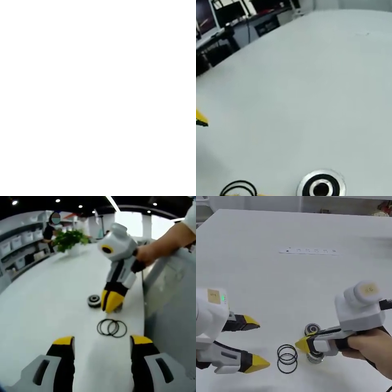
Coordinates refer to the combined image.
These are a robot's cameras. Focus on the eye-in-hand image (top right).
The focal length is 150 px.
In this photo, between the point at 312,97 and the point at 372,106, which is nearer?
the point at 372,106

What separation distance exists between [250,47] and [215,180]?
55.9 cm

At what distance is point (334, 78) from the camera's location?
264 mm

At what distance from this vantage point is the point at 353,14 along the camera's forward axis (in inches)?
27.08

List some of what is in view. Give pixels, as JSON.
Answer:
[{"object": "rings", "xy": [238, 190]}]

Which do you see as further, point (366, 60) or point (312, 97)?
point (366, 60)

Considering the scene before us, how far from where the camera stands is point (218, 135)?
8.45 inches

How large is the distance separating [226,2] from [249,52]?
3807 mm

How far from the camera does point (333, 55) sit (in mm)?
338

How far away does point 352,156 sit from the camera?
5.73 inches

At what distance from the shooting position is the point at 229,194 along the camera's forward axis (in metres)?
0.131

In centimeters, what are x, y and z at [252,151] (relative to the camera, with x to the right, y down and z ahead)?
(-5.0, 6.7, 17.7)

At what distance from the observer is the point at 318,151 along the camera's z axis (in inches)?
6.29

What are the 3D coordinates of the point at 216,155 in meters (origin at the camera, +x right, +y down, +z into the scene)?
(-0.104, 0.079, 0.181)

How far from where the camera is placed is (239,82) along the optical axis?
13.71 inches

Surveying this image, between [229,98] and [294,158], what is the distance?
205 mm

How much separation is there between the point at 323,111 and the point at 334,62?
0.466 feet

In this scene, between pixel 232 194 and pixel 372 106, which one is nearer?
pixel 232 194
